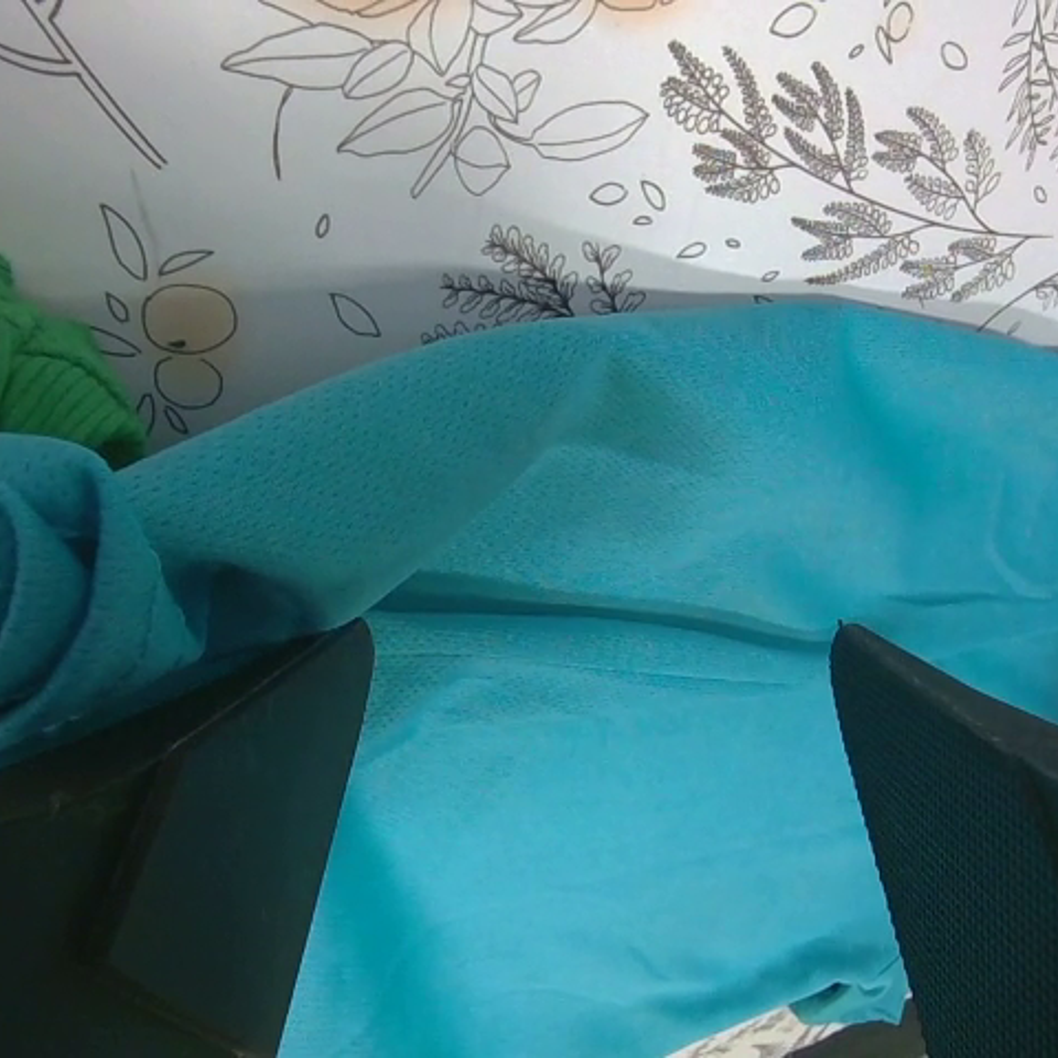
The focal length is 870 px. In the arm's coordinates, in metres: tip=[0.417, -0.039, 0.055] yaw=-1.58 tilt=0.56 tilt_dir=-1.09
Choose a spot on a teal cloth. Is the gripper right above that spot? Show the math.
Teal cloth: at (607, 530)
Going straight down, the gripper lands at: (523, 551)
Error right in the image ≈ 0.019 m
Error up in the image ≈ -0.001 m
Image right, in the arm's axes = (cos(yaw), sin(yaw)) = (cos(-1.58), sin(-1.58)) = (-0.009, -1.000)
Image up, in the arm's axes = (-sin(yaw), cos(yaw)) = (1.000, -0.009)
Move = error right × image right + error up × image up = 0.019 × (-0.009, -1.000) + (-0.001) × (1.000, -0.009) = (-0.001, -0.019) m
Goal = tip + move = (0.417, -0.039) + (-0.001, -0.019) = (0.416, -0.058) m
Distance to move = √((-0.001)² + (-0.019)²) = 0.019 m
Lined up (within 0.02 m)? 0.019 < 0.02, so yes
